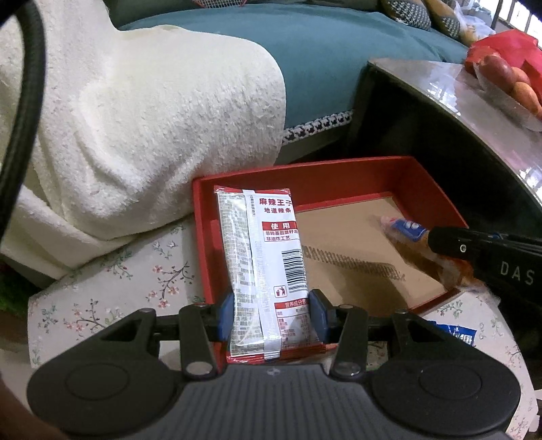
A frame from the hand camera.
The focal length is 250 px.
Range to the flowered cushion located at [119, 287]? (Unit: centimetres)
Approximately 24.0cm
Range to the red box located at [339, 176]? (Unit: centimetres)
Approximately 29.3cm
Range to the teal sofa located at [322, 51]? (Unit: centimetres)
Approximately 25.7cm
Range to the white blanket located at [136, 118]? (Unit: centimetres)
Approximately 17.8cm
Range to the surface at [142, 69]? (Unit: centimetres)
Approximately 19.7cm
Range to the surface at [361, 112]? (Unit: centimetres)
Approximately 34.6cm
